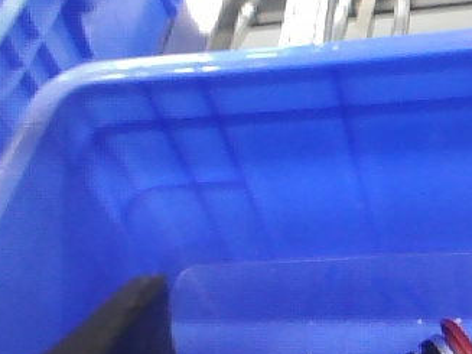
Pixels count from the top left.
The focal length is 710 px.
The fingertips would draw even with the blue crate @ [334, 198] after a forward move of 10 inches.
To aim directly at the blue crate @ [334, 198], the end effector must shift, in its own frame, down.
